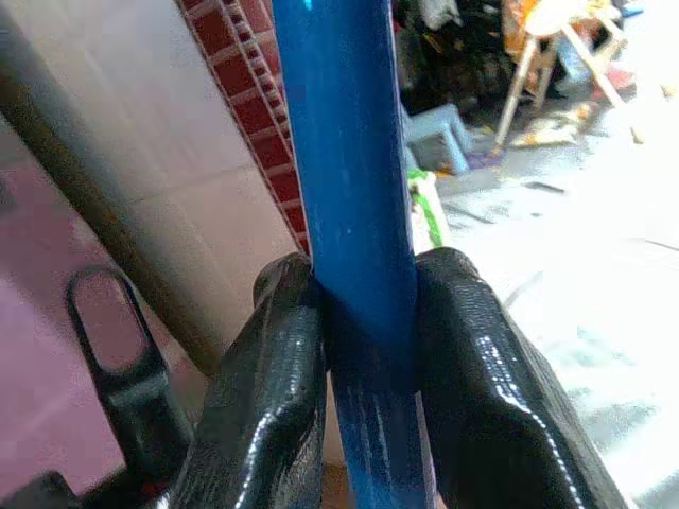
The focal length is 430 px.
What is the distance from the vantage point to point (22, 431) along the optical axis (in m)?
0.545

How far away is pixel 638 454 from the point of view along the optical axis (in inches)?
30.74

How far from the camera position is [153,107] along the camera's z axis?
621mm

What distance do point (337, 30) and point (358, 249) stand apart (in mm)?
34

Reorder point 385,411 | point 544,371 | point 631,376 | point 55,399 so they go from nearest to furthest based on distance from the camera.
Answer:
point 544,371 < point 385,411 < point 55,399 < point 631,376

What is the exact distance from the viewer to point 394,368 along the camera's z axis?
81mm

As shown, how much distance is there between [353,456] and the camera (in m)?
0.094

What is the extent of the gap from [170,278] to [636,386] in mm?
958

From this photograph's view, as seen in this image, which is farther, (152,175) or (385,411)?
(152,175)

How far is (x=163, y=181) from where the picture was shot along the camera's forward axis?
27.69 inches

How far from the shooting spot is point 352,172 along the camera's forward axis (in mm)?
70

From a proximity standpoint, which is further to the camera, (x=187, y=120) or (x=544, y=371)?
(x=187, y=120)

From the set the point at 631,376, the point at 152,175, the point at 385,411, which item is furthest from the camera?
the point at 631,376

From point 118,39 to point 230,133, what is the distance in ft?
0.647

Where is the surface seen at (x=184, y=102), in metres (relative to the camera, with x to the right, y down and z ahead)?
(-0.209, -0.201, 0.589)

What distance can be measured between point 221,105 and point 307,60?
54.3 centimetres

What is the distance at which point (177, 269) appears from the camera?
0.823 metres

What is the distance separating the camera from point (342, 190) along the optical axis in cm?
7.1

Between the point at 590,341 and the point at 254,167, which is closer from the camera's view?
the point at 254,167

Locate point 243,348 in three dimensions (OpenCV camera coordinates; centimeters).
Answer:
(-1.4, 1.5, 6.5)

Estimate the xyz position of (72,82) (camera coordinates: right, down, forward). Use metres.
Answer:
(-0.408, -0.258, 0.667)

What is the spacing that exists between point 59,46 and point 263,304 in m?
0.754

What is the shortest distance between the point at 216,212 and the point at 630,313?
96.4cm
